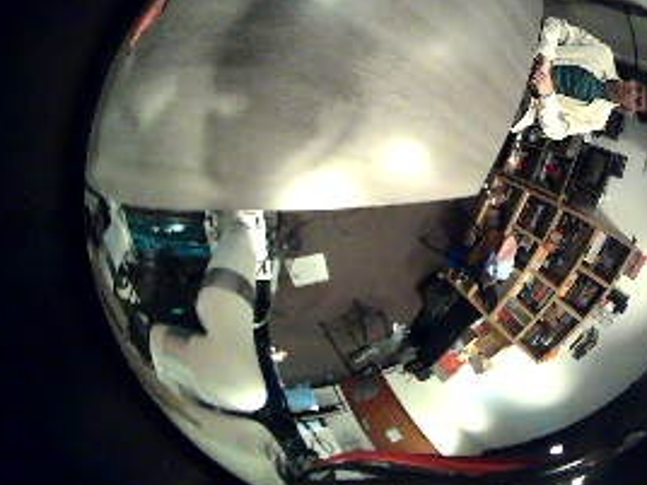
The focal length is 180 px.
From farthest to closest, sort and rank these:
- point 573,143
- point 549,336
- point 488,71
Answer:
point 549,336, point 573,143, point 488,71

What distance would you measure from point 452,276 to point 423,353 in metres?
1.269

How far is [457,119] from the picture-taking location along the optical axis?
220mm

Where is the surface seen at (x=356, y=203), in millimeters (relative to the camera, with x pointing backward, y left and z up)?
(-314, -54, 66)

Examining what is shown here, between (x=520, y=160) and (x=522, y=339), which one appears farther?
(x=522, y=339)

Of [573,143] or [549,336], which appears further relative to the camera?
[549,336]

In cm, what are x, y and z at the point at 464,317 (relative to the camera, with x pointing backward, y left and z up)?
(-170.3, -152.4, -101.9)

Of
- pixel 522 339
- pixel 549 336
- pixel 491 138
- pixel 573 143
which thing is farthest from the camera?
pixel 522 339

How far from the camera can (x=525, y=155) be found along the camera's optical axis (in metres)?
0.840

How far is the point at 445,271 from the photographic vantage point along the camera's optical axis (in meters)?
1.954

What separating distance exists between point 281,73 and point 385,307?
226.7cm

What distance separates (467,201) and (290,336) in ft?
7.812

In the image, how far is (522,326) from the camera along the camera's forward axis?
118.0 cm

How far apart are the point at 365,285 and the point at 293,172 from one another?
5.351 feet

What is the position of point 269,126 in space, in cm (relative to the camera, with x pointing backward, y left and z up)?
(-22.7, 8.7, 14.6)

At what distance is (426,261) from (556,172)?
5.311ft

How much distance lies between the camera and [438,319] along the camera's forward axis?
2.060 m

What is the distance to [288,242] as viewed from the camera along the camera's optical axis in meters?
1.285

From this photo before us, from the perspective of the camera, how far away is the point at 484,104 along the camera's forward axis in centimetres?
19.4

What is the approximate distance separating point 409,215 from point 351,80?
1.320 meters

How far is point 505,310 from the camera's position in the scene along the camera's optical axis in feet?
4.420

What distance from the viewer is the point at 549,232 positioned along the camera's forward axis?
0.722 m
